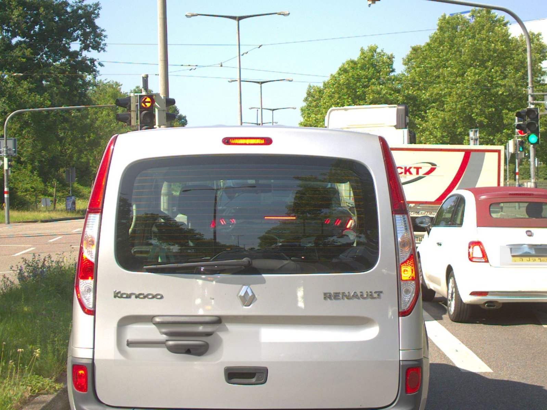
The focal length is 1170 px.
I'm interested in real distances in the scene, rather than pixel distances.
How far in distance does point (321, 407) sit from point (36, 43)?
70.2m

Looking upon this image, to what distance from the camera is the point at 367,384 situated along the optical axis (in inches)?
212

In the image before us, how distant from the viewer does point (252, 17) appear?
59818 mm

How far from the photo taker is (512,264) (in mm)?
12304

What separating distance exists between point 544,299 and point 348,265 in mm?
7356

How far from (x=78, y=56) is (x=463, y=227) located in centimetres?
6683

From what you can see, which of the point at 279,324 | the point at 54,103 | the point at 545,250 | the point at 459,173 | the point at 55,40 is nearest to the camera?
the point at 279,324

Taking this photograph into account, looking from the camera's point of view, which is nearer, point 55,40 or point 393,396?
point 393,396

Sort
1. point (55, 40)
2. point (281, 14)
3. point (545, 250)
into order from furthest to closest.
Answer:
point (55, 40) > point (281, 14) > point (545, 250)

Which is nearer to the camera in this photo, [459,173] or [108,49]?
[459,173]

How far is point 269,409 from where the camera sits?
5.32 metres

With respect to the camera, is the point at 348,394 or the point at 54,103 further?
the point at 54,103

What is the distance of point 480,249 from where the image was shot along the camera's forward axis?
41.0ft

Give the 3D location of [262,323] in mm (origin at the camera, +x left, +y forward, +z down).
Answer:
(52, 5328, 536)

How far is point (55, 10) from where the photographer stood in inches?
2864

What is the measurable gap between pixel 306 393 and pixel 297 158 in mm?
1071

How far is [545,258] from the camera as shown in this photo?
12.3 meters

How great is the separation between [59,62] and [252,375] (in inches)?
2925

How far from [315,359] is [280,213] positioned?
680 mm

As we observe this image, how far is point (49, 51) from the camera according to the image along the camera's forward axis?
75.9 m

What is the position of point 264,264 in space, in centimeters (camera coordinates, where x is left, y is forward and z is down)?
(4, 534, 27)

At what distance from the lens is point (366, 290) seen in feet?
17.7

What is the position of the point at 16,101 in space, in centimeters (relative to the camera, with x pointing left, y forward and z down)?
(1463, 6665, -584)
